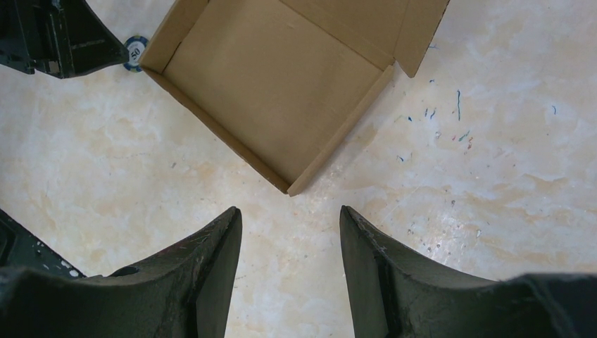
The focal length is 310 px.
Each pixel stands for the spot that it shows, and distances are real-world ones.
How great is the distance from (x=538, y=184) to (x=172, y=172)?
12.80 inches

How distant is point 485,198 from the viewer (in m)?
0.24

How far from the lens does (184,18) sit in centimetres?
29.9

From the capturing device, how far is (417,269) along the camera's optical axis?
0.08 metres

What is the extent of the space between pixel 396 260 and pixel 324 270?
199 millimetres

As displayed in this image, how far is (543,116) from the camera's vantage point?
22.9 centimetres

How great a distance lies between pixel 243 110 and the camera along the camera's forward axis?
295 millimetres

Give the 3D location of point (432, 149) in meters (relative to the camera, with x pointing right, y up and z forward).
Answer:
(0.110, 0.018, 0.250)

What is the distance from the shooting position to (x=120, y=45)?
0.981 ft

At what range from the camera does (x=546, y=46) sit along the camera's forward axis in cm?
23.0

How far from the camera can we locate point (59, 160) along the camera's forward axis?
35.8 centimetres

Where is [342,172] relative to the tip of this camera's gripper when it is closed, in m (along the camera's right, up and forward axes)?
(0.042, 0.019, 0.120)

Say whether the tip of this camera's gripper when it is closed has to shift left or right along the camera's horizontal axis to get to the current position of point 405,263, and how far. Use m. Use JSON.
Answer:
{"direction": "right", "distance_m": 0.033}

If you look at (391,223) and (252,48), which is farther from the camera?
(252,48)

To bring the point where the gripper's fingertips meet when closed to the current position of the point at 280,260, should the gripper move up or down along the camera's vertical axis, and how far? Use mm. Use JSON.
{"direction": "down", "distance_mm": 62}

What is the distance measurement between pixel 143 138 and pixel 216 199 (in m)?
0.11

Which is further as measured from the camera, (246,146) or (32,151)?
(32,151)

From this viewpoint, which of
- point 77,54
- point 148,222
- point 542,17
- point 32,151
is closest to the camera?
point 542,17

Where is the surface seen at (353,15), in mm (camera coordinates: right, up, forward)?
(46, 132, 256)

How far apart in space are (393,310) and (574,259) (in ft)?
0.78

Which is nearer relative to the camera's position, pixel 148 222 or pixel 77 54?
pixel 77 54

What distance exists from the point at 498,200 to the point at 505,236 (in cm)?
2.8

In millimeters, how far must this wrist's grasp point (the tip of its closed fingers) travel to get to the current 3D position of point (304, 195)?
129

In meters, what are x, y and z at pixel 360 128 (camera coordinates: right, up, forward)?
(0.053, 0.037, 0.266)

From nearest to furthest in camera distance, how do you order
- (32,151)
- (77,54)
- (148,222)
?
(77,54) < (148,222) < (32,151)

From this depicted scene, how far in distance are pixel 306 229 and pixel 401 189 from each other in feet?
0.30

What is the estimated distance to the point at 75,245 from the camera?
1.144ft
